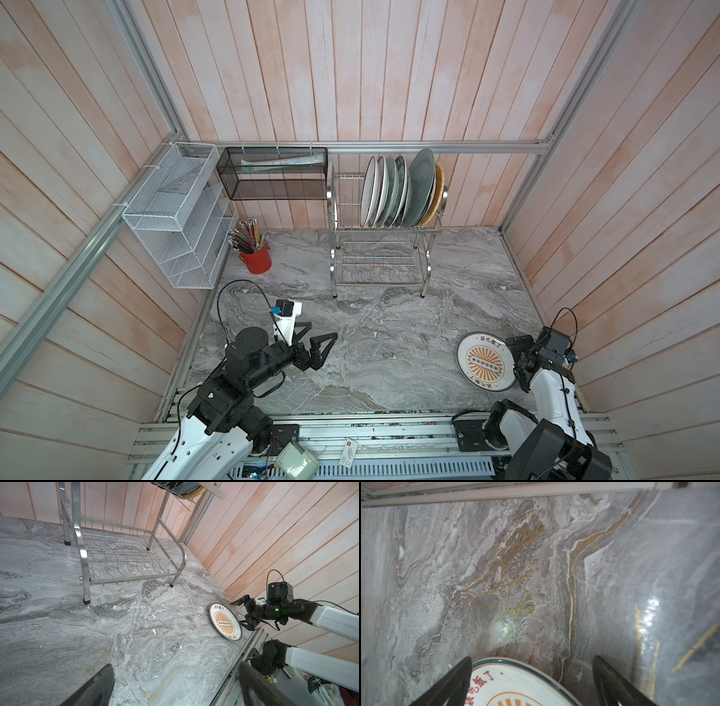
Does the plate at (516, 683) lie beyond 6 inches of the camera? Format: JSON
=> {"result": false}
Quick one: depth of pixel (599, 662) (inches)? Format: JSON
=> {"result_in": 3.3}
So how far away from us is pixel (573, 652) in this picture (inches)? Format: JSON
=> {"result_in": 4.0}
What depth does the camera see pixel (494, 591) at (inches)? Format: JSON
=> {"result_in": 5.2}
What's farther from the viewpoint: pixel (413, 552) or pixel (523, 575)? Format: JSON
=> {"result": "pixel (413, 552)"}
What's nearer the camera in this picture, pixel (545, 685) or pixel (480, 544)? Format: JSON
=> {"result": "pixel (545, 685)"}
